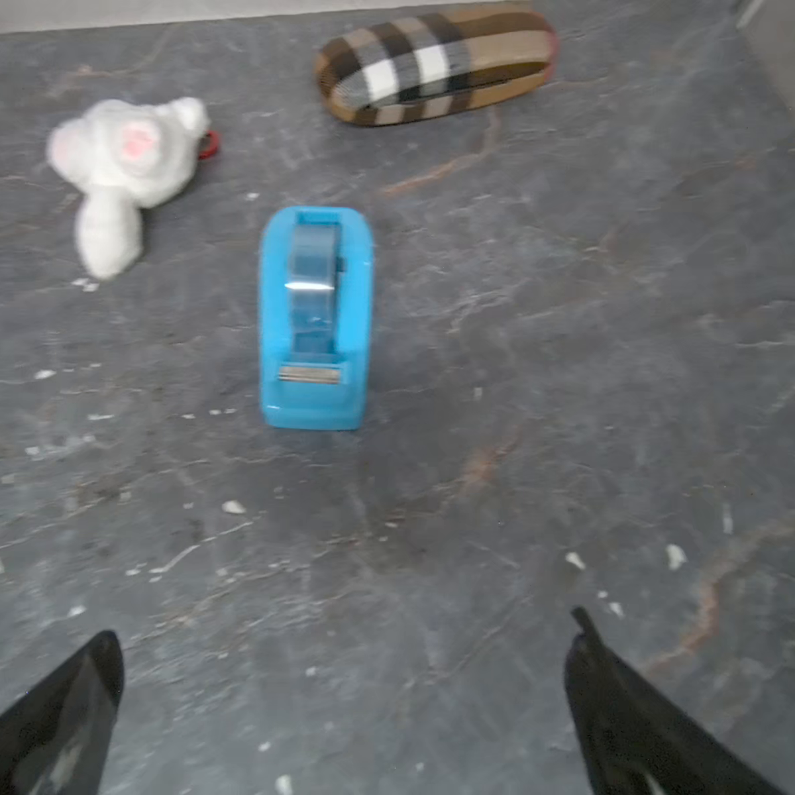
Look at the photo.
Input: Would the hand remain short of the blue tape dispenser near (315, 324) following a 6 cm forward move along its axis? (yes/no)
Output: yes
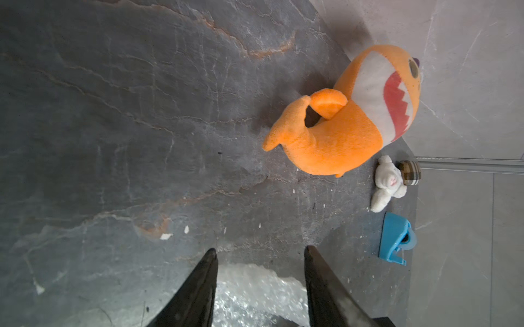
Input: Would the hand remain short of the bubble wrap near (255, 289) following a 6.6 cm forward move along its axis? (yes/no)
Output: no
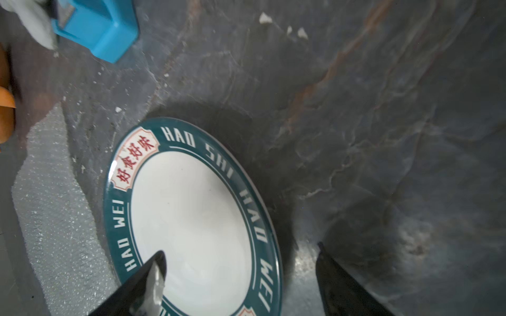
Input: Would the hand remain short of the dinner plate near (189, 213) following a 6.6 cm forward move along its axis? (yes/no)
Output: no
